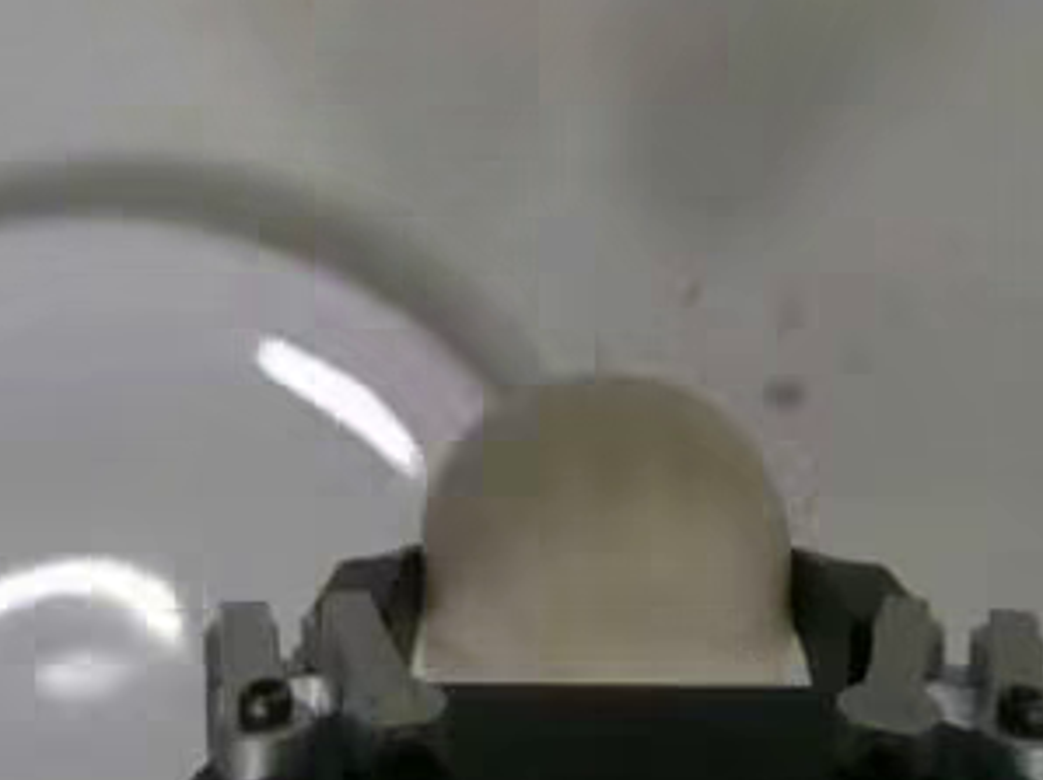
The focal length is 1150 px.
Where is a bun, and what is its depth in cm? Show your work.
Location: (603, 533)
Edge pixels: (425, 529), (789, 529)
Size in pixels = 789 - 425 = 364 px
Physical size ≈ 7.3 cm
Distance from the camera = focal length · physical size / size in pixels = 1150 · 7.3 / 364 = 23.1 cm
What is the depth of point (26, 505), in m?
0.362
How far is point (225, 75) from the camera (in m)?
0.382
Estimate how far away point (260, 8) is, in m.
0.385
